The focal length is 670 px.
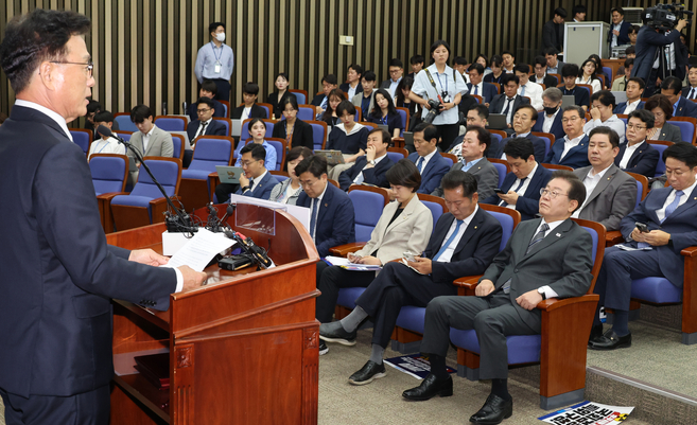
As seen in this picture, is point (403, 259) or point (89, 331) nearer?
point (89, 331)

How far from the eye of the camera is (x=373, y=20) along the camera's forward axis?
10758 mm

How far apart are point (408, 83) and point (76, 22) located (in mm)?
6986

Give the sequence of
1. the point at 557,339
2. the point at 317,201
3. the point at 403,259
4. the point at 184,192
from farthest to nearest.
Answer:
1. the point at 184,192
2. the point at 317,201
3. the point at 403,259
4. the point at 557,339

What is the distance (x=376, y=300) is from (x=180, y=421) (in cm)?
178

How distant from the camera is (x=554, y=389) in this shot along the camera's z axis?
285 cm

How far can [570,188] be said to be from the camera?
3036mm

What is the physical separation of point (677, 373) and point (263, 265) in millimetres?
2074

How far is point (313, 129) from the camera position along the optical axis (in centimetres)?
709

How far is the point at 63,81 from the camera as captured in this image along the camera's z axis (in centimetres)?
146

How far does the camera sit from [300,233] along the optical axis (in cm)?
203

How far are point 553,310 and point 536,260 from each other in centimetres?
28

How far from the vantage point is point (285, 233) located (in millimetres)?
2132

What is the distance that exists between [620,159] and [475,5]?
7.61 meters

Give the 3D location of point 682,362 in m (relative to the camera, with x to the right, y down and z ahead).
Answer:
(1.55, 0.70, 3.10)

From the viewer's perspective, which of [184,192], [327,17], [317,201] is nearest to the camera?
[317,201]

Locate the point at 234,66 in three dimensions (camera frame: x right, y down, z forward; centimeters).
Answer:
(-162, -209, 950)

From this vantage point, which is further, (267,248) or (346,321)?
(346,321)

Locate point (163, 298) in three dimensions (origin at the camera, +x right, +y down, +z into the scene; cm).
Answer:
(-43, 20, 157)

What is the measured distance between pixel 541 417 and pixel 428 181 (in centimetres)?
244

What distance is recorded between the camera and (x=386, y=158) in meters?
5.45

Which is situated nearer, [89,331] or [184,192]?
[89,331]

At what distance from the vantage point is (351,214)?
3.94 metres
